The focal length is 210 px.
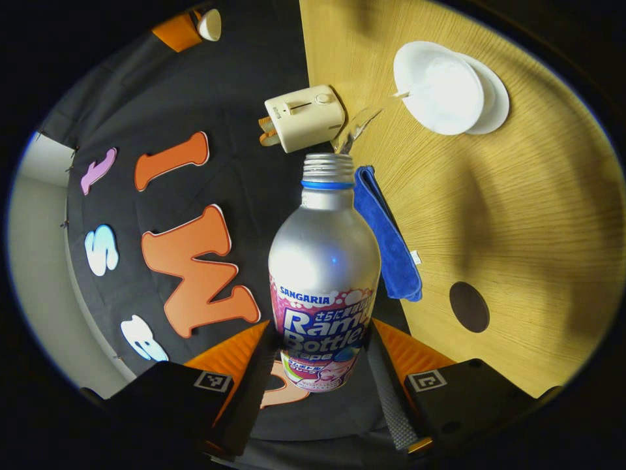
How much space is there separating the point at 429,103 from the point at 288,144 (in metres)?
0.405

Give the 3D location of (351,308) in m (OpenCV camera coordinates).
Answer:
(0.018, 0.041, 0.095)

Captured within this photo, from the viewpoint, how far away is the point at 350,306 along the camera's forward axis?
9.4 centimetres

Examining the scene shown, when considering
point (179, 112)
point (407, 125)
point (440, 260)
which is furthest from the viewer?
point (179, 112)

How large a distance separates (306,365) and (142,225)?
721mm

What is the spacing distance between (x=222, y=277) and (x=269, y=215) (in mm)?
232

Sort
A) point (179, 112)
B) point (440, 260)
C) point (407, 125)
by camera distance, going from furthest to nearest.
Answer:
1. point (179, 112)
2. point (440, 260)
3. point (407, 125)

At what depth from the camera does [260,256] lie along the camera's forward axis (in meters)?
0.530

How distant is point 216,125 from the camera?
1.542 feet

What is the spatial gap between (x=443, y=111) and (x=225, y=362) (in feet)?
0.689

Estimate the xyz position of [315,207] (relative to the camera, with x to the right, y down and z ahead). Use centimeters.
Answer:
(0.1, -1.4, 9.7)

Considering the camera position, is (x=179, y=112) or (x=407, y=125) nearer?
(x=407, y=125)

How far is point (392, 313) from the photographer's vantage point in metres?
0.525

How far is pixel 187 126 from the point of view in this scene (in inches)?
17.85

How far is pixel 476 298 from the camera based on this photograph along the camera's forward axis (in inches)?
7.99

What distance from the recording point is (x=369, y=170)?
1.322ft

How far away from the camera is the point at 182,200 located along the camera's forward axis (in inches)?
21.68

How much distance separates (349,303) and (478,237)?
18.8cm

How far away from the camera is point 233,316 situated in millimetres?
495

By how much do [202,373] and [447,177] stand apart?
285 mm

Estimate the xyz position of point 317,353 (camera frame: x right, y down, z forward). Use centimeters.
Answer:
(0.2, 7.8, 10.3)

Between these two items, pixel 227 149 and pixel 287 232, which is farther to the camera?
pixel 227 149

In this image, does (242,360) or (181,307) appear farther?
(181,307)
